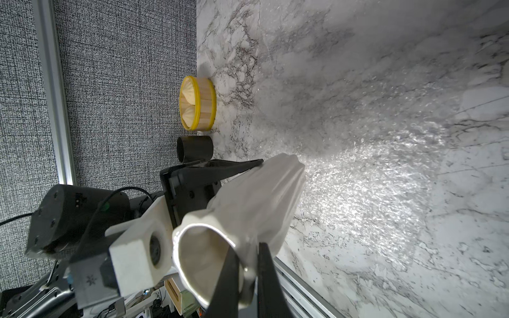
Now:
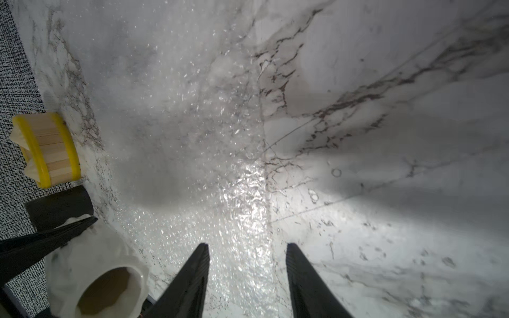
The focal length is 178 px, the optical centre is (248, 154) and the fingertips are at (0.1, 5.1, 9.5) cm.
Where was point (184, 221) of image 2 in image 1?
[325, 169]
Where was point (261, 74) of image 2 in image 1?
[478, 52]
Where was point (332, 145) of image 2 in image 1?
out of view
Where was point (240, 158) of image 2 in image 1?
[422, 118]
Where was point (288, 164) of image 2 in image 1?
[483, 125]
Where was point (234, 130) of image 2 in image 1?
[424, 95]
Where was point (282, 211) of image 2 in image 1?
[457, 165]
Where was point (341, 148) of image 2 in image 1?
out of view
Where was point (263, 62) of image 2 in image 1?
[486, 42]
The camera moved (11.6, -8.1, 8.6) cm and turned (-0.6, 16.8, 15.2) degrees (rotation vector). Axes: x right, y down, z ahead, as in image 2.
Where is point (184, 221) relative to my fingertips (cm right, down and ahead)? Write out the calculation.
Same point in image 1: (325, 169)
Lens distortion: small
Corrected for the turn = (325, 169) rotated by (0.6, -16.8, -15.2) degrees = (270, 154)
Shift in x = 270 − 184 = 86 px
Pixels from centre = 270 − 248 = 22 px
Depth = (focal length × move right − pixels from centre × move ahead) / shift = (178 × 11.6 − 22 × 8.6) / 86 = (2064.8 − 189.2) / 86 = 1875.6 / 86 = 21.8 cm
Right of the camera ≈ -7.8 cm
Down from the camera ≈ 7.6 cm
From the fingertips = (right, down, depth) − fingertips = (-7.8, 7.6, 21.8) − (0.1, 5.1, 9.5) = (-7.9, 2.5, 12.3) cm
If I closed now, would that point be between the fingertips? no
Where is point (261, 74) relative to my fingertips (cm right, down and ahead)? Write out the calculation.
Same point in image 1: (478, 52)
Lens distortion: small
Corrected for the turn = (478, 52) rotated by (0.6, -16.8, -15.2) degrees = (352, 36)
Shift in x = 352 − 261 = 91 px
Pixels from centre = 352 − 248 = 104 px
Depth = (focal length × move right − pixels from centre × move ahead) / shift = (178 × 11.6 − 104 × 8.6) / 91 = (2064.8 − 894.4) / 91 = 1170.4 / 91 = 12.9 cm
Right of the camera ≈ 1.0 cm
Down from the camera ≈ -5.4 cm
From the fingertips = (right, down, depth) − fingertips = (1.0, -5.4, 12.9) − (0.1, 5.1, 9.5) = (0.9, -10.5, 3.4) cm
If I closed now, would that point be between the fingertips? no
